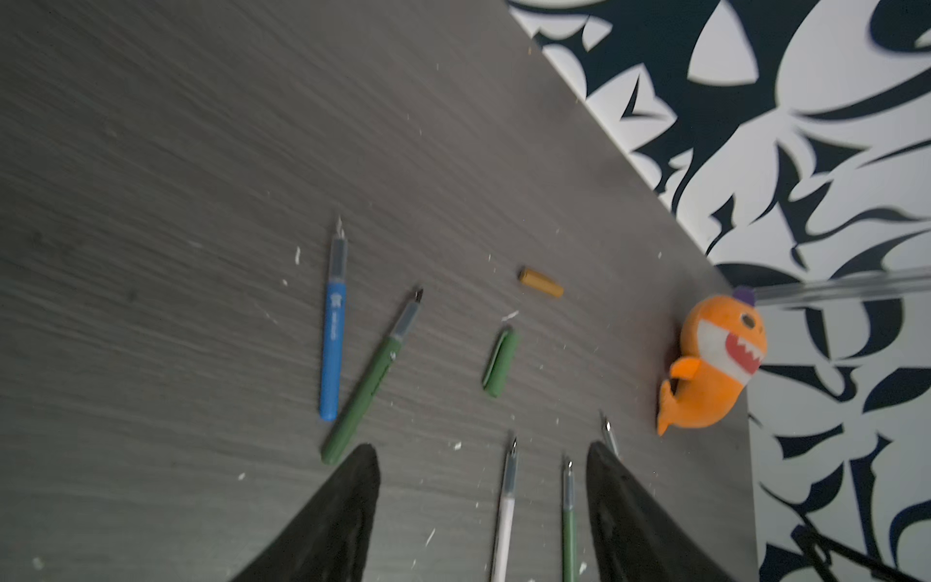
Sliding the blue pen @ column 333, row 342 toward the mustard cap @ column 540, row 283? Push it right or left, as the camera sees it?
(A) right
(B) left
-> A
First claim: the mustard cap @ column 540, row 283 is closer to the camera than the dark green pen @ column 370, row 381. Second claim: the dark green pen @ column 370, row 381 is closer to the camera than the mustard cap @ column 540, row 283. Which should be accepted, the first claim or the second claim?
(A) the first claim
(B) the second claim
-> B
If I want to set a napkin beside the mustard cap @ column 540, row 283 on the side away from the blue pen @ column 333, row 342, which side of the mustard cap @ column 540, row 283 is that in the image, left or right?
(A) left
(B) right
-> B
